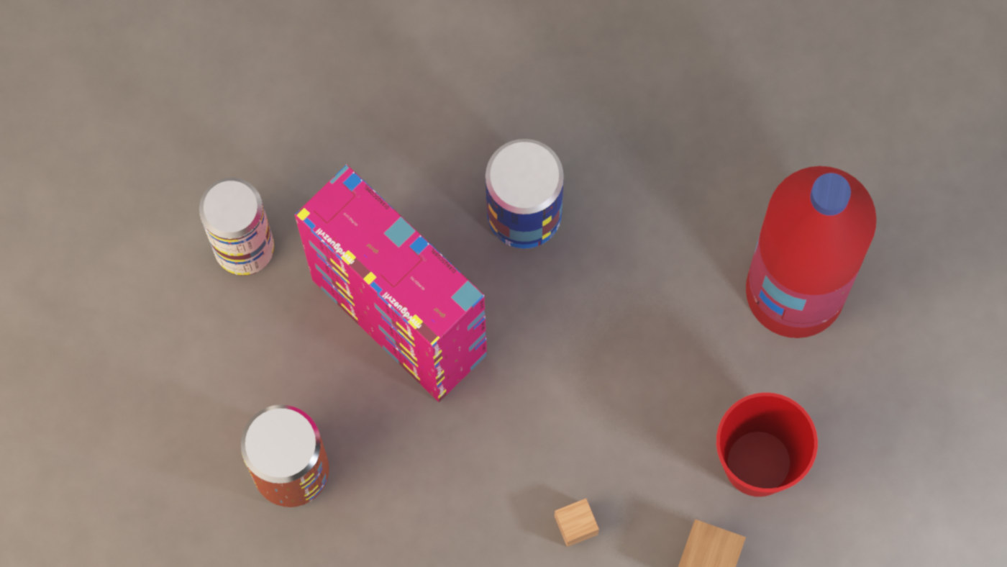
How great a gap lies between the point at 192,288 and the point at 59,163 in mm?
167

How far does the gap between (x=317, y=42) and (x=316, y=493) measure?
1.355 feet

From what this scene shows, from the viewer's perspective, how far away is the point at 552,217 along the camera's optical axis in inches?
101.87

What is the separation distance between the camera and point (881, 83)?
2689 mm

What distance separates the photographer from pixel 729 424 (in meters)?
2.548

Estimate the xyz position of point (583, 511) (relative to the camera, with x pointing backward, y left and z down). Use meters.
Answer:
(-2.567, -0.068, 0.194)

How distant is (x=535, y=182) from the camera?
2.541 metres

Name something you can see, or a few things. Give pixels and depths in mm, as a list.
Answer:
- block [576,522]: 2564 mm
- can [237,226]: 2521 mm

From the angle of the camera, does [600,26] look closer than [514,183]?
No

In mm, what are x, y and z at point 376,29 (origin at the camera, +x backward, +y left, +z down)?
(-2704, 114, -228)

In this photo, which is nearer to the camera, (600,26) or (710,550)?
(710,550)

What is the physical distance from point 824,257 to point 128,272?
638mm

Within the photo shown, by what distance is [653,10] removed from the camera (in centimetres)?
270.7

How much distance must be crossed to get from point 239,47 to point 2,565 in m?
0.506

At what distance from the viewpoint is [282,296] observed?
2.644m

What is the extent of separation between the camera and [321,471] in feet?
8.346

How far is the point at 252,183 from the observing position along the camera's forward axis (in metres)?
2.670
